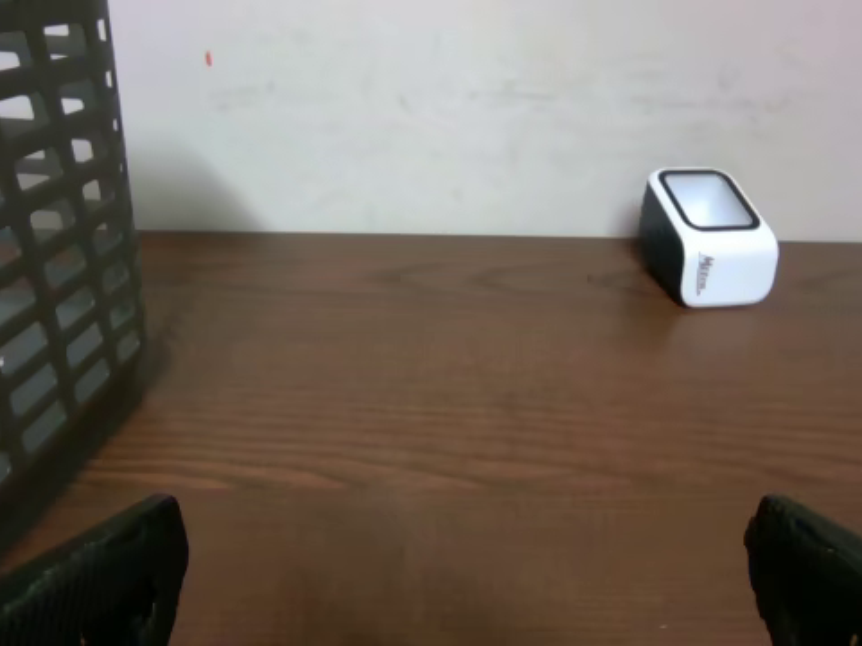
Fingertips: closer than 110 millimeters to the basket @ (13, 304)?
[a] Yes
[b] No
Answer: [b]
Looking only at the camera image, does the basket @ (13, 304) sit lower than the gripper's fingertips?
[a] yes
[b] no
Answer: [b]
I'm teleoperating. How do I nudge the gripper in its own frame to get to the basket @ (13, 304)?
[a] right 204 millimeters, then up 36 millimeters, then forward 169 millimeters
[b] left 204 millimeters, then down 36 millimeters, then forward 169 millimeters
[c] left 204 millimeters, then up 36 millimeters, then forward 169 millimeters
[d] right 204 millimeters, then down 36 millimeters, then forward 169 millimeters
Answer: [b]
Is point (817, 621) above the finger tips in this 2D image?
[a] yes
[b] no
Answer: [b]
